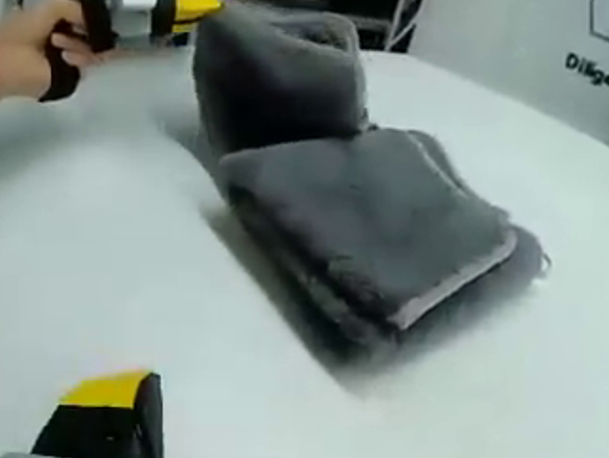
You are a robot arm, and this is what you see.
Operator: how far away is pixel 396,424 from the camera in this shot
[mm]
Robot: 167 mm
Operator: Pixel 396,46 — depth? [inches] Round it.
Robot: 107 in
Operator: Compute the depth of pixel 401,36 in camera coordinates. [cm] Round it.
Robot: 266 cm
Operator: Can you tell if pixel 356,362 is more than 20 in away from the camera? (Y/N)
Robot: N
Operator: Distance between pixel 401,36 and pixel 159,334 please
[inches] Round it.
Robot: 117 in
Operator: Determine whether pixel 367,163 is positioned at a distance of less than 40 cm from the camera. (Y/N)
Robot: Y
